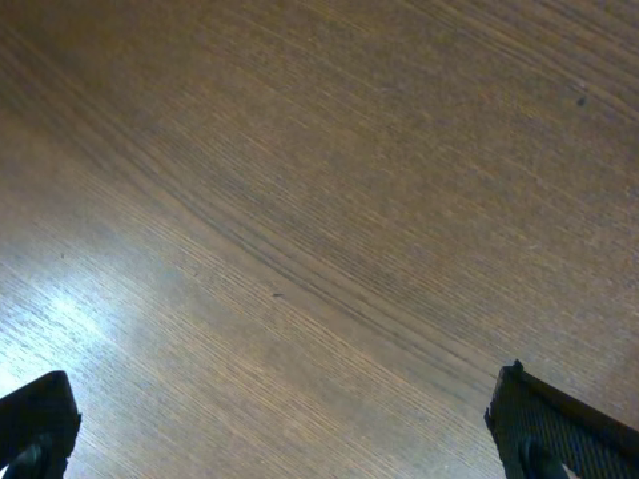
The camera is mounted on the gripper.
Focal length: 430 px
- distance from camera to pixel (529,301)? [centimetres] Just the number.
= 24.0
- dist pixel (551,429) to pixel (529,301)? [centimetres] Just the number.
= 17.7
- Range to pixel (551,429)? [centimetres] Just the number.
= 7.8
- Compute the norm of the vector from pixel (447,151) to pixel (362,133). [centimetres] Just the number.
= 4.7
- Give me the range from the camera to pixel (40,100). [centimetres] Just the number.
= 27.8
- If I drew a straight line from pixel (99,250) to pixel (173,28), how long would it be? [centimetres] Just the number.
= 15.1
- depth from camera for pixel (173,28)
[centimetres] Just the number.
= 25.9
